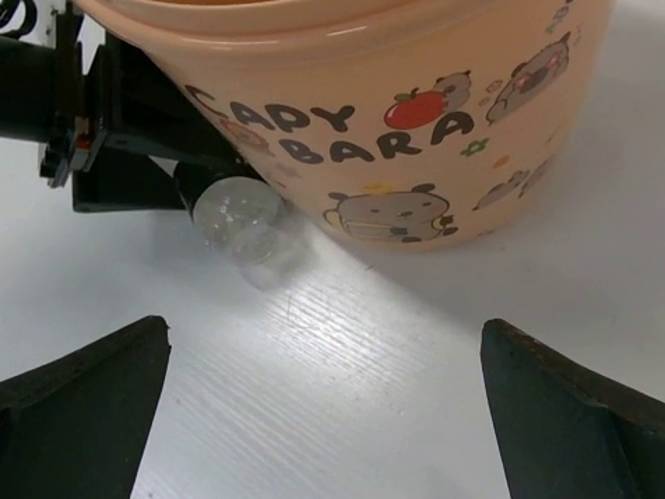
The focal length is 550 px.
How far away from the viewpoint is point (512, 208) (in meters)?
0.339

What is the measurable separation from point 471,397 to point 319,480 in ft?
0.348

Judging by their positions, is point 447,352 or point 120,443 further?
point 447,352

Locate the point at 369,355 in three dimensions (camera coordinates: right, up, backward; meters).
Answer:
(0.024, -0.068, -0.352)

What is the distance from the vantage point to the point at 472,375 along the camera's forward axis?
1.085 feet

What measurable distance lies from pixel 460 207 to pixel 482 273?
75 mm

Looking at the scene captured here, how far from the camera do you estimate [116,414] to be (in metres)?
0.116

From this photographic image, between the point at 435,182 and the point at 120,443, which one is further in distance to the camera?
the point at 435,182

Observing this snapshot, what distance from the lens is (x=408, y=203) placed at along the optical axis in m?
0.274

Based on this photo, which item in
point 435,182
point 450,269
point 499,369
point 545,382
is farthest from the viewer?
point 450,269

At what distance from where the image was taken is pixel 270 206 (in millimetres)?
393

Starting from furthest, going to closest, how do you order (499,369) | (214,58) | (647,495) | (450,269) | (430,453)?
(450,269) > (430,453) > (214,58) > (499,369) > (647,495)

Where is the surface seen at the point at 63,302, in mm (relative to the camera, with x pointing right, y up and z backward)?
(-210, -42, -429)

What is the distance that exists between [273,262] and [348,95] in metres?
0.223

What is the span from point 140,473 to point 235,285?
0.141 meters

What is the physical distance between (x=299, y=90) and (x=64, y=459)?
0.423 ft

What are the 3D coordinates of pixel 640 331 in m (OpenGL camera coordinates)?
(0.180, -0.048, -0.313)

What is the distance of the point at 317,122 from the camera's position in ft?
0.663

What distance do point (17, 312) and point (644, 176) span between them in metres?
0.470

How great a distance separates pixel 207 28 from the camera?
15.8 centimetres

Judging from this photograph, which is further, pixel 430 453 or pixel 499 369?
pixel 430 453

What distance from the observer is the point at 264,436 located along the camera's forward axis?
35.2 centimetres

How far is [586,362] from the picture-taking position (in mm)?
316
